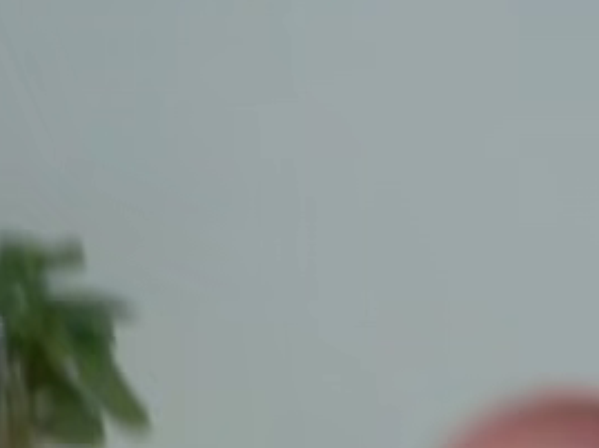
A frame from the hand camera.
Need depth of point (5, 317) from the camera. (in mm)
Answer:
Approx. 491 millimetres
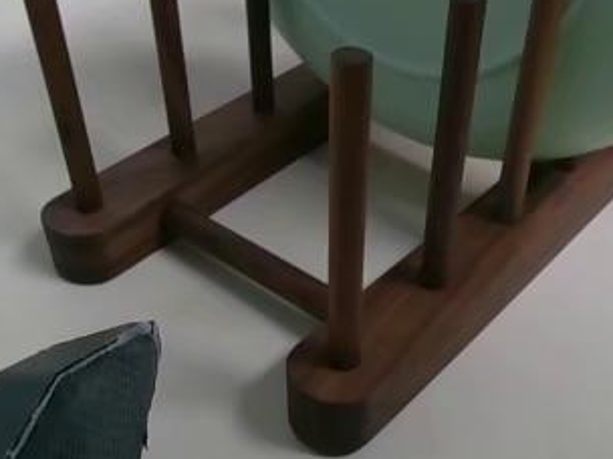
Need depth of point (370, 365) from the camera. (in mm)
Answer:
Approx. 186 millimetres
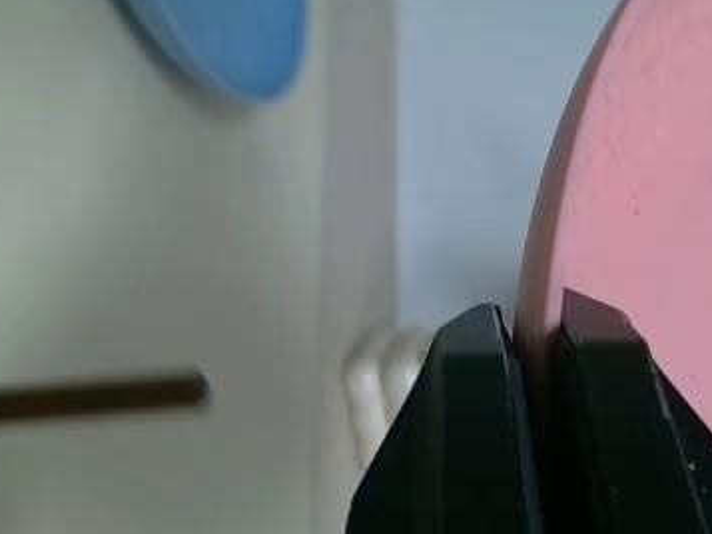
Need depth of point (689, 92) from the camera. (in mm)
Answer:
Approx. 132 millimetres
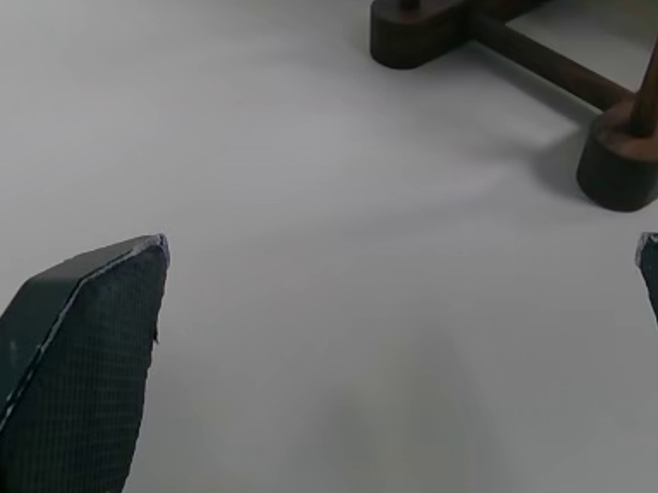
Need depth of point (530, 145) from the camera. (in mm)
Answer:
Approx. 207 millimetres
